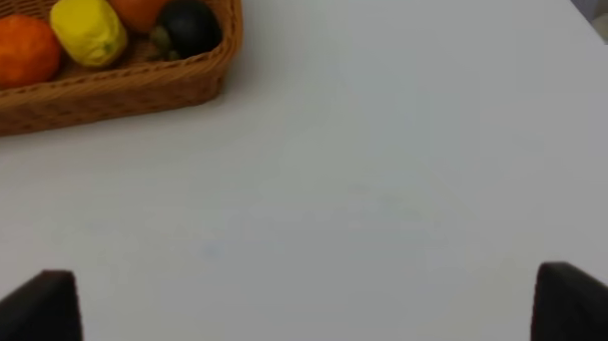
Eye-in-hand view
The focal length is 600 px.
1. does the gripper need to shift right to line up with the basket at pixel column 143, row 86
no
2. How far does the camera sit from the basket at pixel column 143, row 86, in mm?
481 mm
